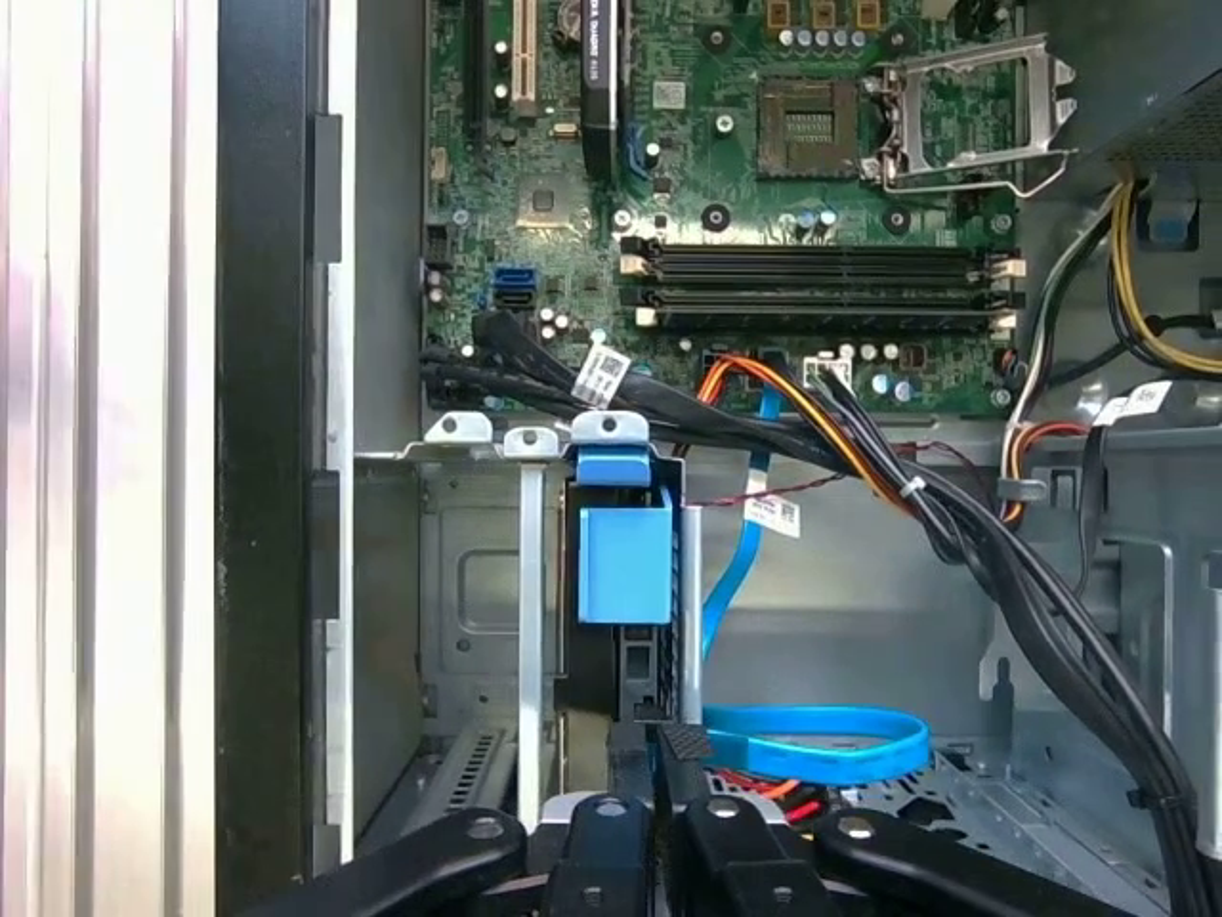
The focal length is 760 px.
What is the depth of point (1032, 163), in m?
0.291
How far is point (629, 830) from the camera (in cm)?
10.8
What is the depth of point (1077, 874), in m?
0.228
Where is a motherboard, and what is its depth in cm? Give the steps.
Position in the image: (655, 182)
Edges: (430, 208), (1014, 208)
Apparent size = 1014 − 430 = 584 px
Physical size ≈ 24.2 cm
Depth = focal length × physical size / apparent size = 760 × 24.2 / 584 = 31.5 cm
